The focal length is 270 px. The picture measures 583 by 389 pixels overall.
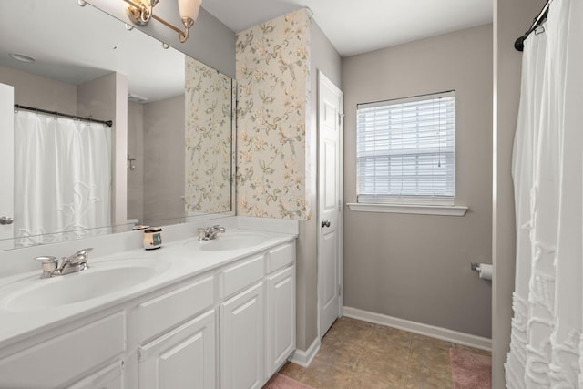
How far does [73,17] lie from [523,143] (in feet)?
6.98

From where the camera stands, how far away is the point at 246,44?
2.12m

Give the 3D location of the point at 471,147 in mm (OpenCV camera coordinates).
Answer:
(1402, -369, 2123)

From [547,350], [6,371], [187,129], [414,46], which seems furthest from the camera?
[414,46]

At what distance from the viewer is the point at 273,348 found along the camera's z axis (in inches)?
66.2

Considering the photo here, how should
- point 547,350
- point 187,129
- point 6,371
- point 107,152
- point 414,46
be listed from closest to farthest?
point 6,371 → point 547,350 → point 107,152 → point 187,129 → point 414,46

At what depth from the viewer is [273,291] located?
1689 millimetres

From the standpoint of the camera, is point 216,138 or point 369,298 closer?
point 216,138

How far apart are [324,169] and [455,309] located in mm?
1543

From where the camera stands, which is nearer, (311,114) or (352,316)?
(311,114)

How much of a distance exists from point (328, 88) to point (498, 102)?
1241mm

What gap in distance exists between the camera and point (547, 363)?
0.92 meters

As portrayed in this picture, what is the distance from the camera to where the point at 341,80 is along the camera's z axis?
103 inches

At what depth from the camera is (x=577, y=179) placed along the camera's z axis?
2.51 feet

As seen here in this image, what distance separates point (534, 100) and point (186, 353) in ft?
5.69

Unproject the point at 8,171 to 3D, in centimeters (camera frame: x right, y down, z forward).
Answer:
(-112, -9, 108)

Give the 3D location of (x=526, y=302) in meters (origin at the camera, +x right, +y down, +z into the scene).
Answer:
(0.98, 0.45, 1.14)

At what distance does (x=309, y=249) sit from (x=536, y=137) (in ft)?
4.52

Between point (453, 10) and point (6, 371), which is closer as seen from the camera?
point (6, 371)

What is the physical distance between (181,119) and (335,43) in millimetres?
1466

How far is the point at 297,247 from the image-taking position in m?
1.95

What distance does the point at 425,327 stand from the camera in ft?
7.55

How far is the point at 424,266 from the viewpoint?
2.30 m
